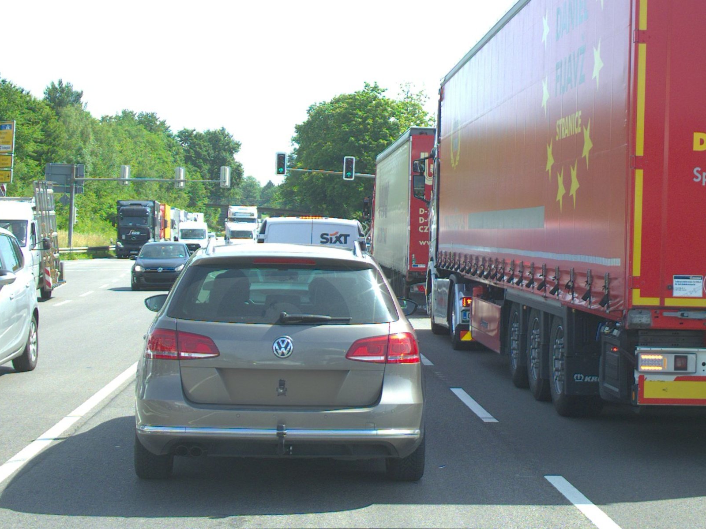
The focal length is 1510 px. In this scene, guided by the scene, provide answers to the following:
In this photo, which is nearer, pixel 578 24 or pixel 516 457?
pixel 516 457

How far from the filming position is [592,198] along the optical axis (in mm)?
11903

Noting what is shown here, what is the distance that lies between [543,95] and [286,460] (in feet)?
22.7

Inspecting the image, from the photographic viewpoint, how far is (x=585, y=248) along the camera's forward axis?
39.4ft

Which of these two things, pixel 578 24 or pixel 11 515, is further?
pixel 578 24

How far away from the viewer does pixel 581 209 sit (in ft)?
40.6

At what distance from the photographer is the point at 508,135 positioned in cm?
1712

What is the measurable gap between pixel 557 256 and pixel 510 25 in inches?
173

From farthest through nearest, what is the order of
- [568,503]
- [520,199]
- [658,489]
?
1. [520,199]
2. [658,489]
3. [568,503]

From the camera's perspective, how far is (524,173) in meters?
15.5

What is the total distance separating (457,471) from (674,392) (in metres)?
1.61

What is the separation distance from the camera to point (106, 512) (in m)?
8.26

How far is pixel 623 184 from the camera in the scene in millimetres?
10674

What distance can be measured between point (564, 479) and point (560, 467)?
0.51m

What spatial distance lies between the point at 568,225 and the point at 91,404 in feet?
14.6

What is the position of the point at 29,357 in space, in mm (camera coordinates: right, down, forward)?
(-3437, 983, 16062)

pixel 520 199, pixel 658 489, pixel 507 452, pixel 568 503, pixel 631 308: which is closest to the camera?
pixel 568 503

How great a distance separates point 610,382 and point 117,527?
5.77m

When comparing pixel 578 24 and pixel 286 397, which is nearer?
pixel 286 397

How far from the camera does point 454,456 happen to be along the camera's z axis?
35.0 ft

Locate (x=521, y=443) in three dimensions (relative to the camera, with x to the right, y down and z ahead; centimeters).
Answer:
(127, 134, 1145)

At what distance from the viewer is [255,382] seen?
8409 mm

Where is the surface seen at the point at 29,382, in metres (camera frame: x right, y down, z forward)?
(-3.34, 1.21, 15.61)
